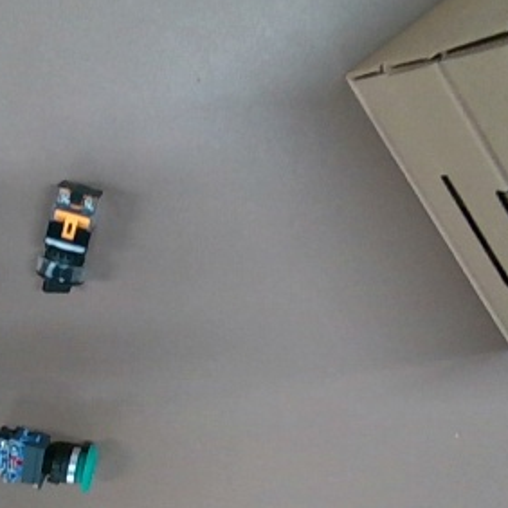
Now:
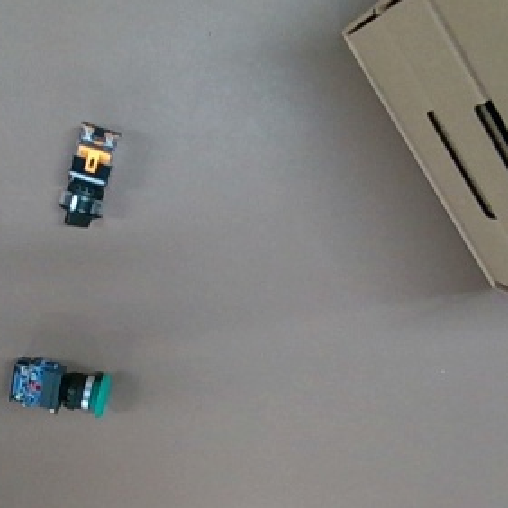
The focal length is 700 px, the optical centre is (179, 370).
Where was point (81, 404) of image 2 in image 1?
[67, 478]
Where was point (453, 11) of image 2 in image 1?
[473, 95]
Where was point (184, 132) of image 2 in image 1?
[172, 188]
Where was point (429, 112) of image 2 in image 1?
[444, 176]
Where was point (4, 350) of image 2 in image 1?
out of view
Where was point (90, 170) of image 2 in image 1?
[68, 236]
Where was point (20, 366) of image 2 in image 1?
[0, 440]
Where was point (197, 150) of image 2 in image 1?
[186, 207]
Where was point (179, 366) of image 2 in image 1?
[171, 434]
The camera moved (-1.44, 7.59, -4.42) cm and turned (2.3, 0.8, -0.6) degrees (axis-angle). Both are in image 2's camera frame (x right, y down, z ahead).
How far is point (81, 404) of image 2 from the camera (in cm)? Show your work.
In image 1: (67, 478)
Lens distortion: small
Without the rotation = (67, 478) rotated by (-2.3, -0.8, 0.6) degrees = (55, 506)
Shift in y = 506 - 404 = 102 px
Pixels from centre = 506 - 370 = 136 px
Depth = (focal length × move down - pixels from centre × move ahead) / shift = (700 × 7.59 - 136 × (-4.42)) / 102 = (5313 - (-601.12)) / 102 = 5914.12 / 102 = 58.0 cm
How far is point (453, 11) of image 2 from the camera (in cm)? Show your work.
In image 1: (473, 95)
Lens distortion: small
Without the rotation = (473, 95) rotated by (-2.3, -0.8, 0.6) degrees = (460, 131)
Shift in y = 131 - 11 = 120 px
Pixels from centre = 131 - 370 = -239 px
Depth = (focal length × move down - pixels from centre × move ahead) / shift = (700 × 7.59 - (-239) × (-4.42)) / 120 = (5313 - 1056.38) / 120 = 4256.62 / 120 = 35.5 cm
